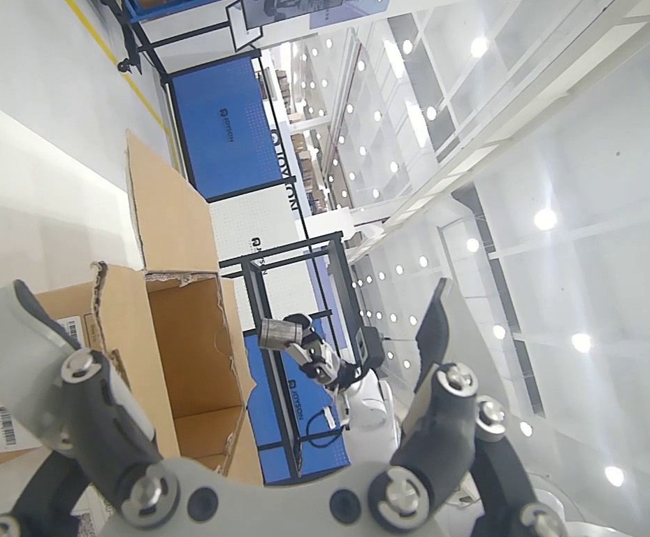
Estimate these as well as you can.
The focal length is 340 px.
Q1. Which of point <629, 235> and point <374, 180> is at the greater distance from the camera? Tell me briefly.
A1. Point <374, 180> is farther.

Q2. Which of point <623, 520> and point <379, 314> is at the greater distance from the camera? Tell me briefly.
A2. Point <379, 314> is farther.

Q3. Which of point <299, 204> and point <605, 222> is at the greater distance from the camera? Tell me briefly.
A3. Point <605, 222> is farther.

Q4. How far back from the lens is point <597, 281>? Roughly is fine. Tell me briefly.
A4. The camera is 14 feet from point <597, 281>.

Q5. Estimate the real-world distance between point <299, 204> and point <379, 314>. Roughly is fine. Tell me briefly.
A5. 14 feet

Q6. Distance, point <605, 222> to point <374, 180>? Roughly is fine. Tell me briefly.
A6. The distance is about 12 feet.

